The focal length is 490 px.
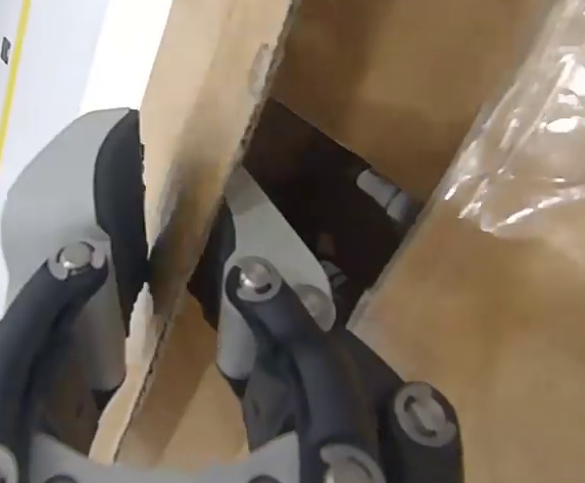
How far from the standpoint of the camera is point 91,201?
0.314 ft

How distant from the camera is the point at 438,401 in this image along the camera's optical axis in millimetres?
88

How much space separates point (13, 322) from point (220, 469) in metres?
0.040

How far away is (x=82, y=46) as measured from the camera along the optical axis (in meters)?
1.619

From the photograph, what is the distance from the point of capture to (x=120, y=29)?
46.3 centimetres

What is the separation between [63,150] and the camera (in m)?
0.102

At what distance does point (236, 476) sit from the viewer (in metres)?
0.068

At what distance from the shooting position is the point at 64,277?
84 mm

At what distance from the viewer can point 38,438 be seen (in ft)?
0.216

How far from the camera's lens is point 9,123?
2.093 metres

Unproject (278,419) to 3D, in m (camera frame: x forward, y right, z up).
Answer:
(0.086, -0.003, -0.028)

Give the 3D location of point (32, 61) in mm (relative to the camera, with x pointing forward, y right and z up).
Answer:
(1877, -1120, 772)

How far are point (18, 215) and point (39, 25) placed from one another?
7.156 ft

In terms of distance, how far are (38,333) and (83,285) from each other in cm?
1.1

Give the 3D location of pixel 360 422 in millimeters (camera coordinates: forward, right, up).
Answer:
(79, 9, -26)
